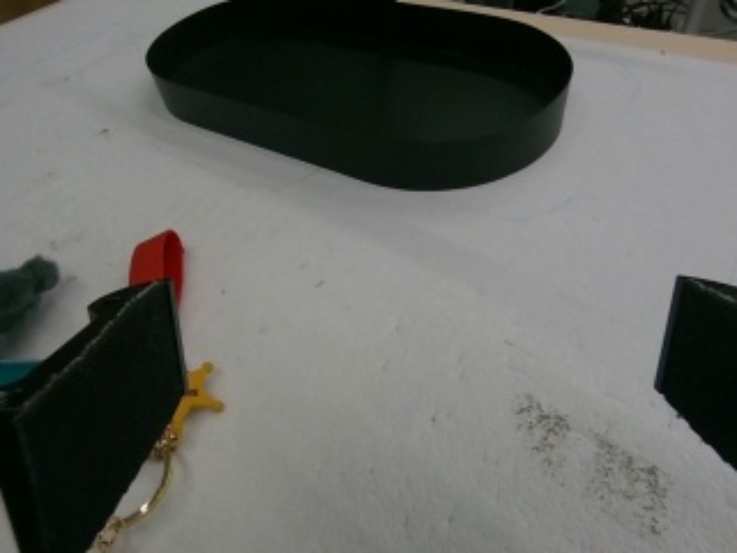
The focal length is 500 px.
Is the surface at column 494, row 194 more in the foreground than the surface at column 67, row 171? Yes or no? Yes.
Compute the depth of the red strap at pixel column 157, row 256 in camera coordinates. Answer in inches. 8.7 inches.
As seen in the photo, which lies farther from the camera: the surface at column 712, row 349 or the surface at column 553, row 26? The surface at column 553, row 26.
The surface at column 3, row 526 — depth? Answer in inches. 6.5 inches.
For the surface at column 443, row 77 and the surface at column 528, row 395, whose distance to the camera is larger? The surface at column 443, row 77.
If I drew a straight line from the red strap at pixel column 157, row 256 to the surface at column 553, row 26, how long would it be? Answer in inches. 14.9 inches.
